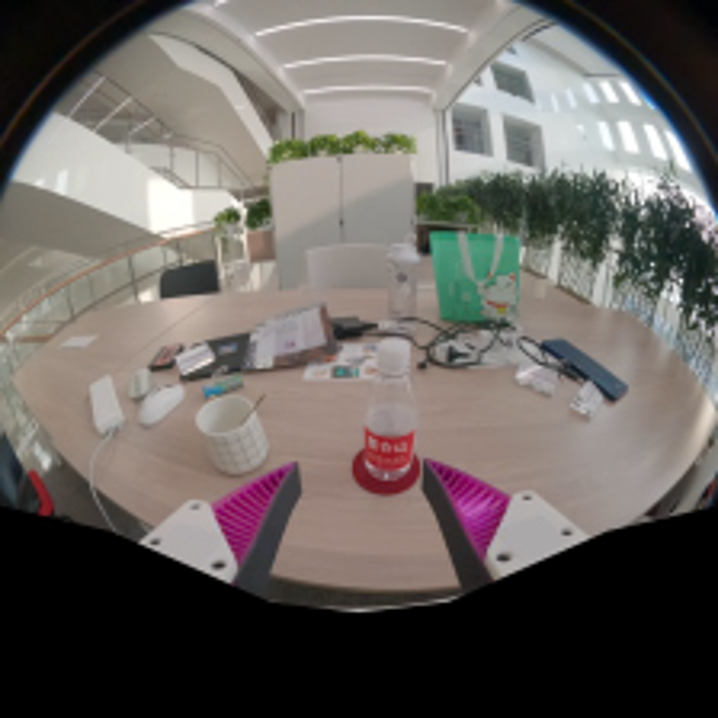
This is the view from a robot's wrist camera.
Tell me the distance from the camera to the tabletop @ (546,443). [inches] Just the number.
13.7

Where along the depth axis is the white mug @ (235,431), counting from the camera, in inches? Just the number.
11.7

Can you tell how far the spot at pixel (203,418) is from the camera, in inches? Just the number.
12.7

